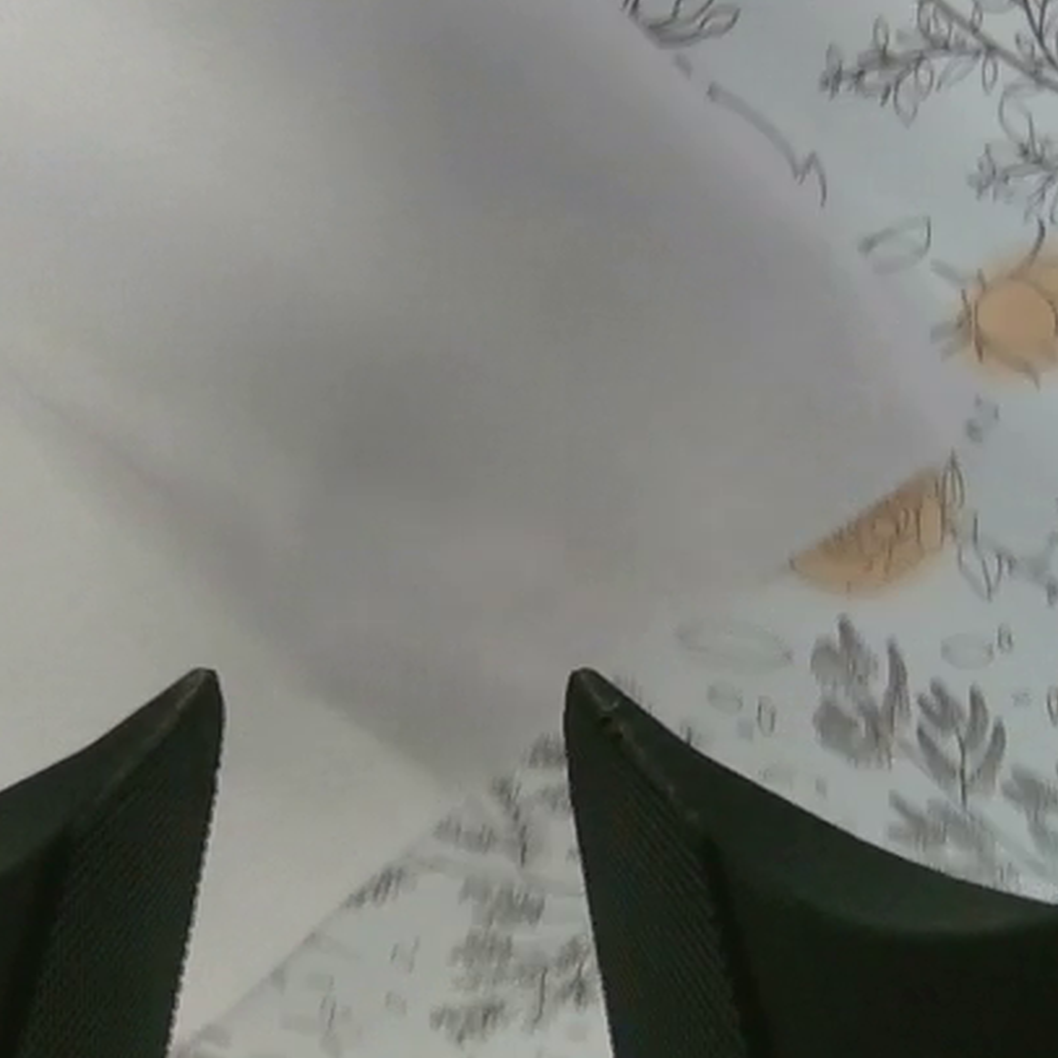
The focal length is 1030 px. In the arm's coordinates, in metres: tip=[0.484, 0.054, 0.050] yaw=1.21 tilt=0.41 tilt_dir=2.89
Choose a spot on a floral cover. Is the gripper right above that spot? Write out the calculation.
Floral cover: pixel (981, 678)
Spot straight below the gripper: (402, 583)
Offset right in the picture ≈ 0.103 m
Offset up in the picture ≈ -0.017 m
Picture right, in the arm's axes = (cos(yaw), sin(yaw)) = (cos(1.21), sin(1.21)) = (0.353, 0.936)
Picture up, in the arm's axes = (-sin(yaw), cos(yaw)) = (-0.936, 0.353)
Move = offset right * picture right + offset up * picture up = 0.103 * (0.353, 0.936) + (-0.017) * (-0.936, 0.353) = (0.052, 0.090) m
Target = tip + move = (0.484, 0.054) + (0.052, 0.090) = (0.536, 0.144) m
Distance to move = sqrt(0.052^2 + 0.090^2) = 0.104 m
Lined up (within 0.02 m)? 0.104 >= 0.02, so no
